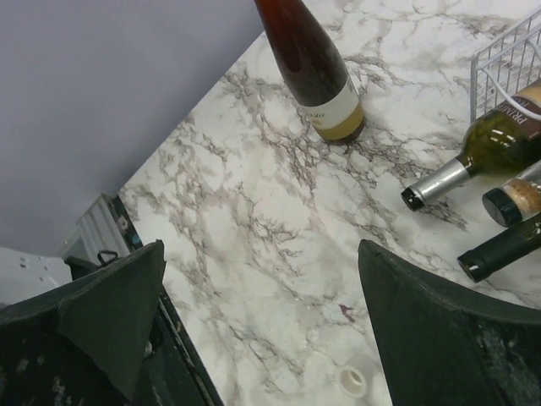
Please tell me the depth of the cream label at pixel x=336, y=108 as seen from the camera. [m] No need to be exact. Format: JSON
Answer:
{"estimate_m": 0.42}
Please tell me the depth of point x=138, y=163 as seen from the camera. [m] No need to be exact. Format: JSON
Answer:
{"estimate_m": 0.75}
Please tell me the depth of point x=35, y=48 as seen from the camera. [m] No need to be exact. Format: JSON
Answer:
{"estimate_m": 0.53}
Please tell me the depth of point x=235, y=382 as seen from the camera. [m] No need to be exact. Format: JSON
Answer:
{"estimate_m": 0.45}
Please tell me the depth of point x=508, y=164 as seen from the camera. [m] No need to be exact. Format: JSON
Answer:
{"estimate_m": 0.33}
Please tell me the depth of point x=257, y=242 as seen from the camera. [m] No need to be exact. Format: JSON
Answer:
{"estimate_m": 0.51}
